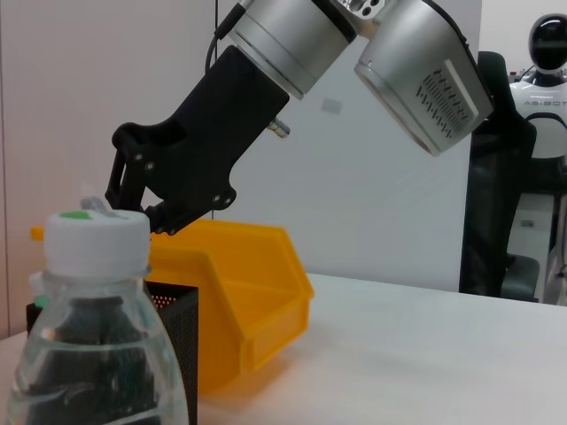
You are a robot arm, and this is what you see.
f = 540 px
**Assess if pixel (560,249) is at a larger distance from the camera than the bottle at pixel (93,336). Reply YES or NO.**
YES

**From the camera's point of view, is pixel (351,178) more than 160 cm away? Reply YES or NO.**
NO

**Verify: pixel (362,142) has smaller depth from the camera than pixel (34,225). Reply YES or NO.**
NO

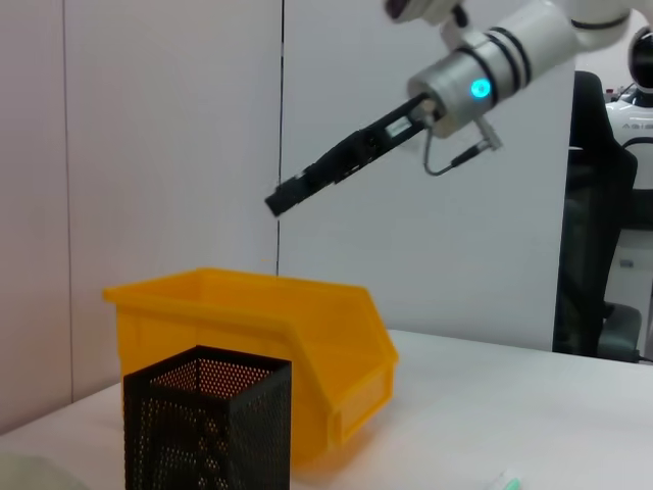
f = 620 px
**Assess if pixel (188,264) is at a larger distance from the camera than pixel (299,133). Reply YES or NO.**
NO

**From the camera's point of view, is pixel (353,270) more than 50 cm away? Reply YES or NO.**
YES

**Verify: pixel (545,206) has smaller depth from the camera than pixel (222,325). Reply YES or NO.**
NO

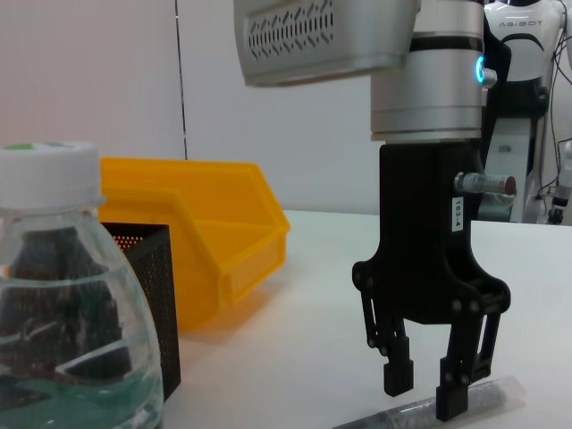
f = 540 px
**Assess if pixel (115,148) is at a larger distance from the camera than the knife at pixel (487,393). Reply YES or NO.**
YES

**From the camera's point of view, is pixel (212,46) more than 50 cm away? Reply YES or NO.**
YES

**Verify: pixel (493,165) has smaller depth from the camera than pixel (499,407). Reply YES or NO.**
NO

